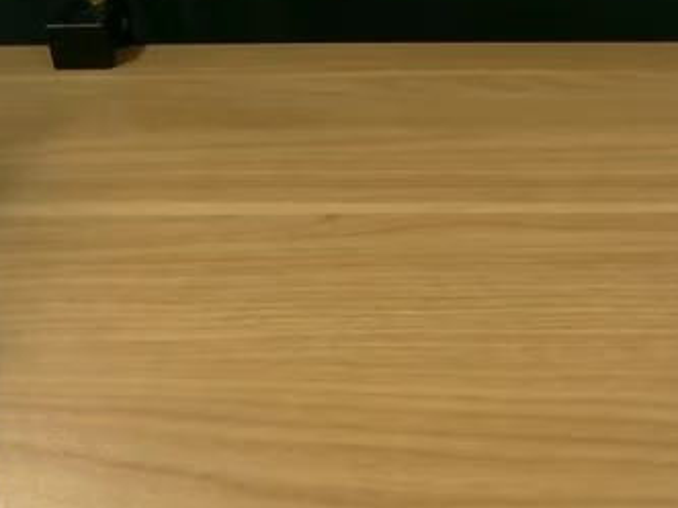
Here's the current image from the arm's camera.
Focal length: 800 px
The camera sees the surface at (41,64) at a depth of fifty-nine centimetres.
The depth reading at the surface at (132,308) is thirty-six centimetres.
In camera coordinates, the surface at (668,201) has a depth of forty-two centimetres.
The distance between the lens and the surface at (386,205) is forty-two centimetres.
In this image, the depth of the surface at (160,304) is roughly thirty-seven centimetres.
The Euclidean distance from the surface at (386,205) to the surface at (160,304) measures thirteen centimetres.
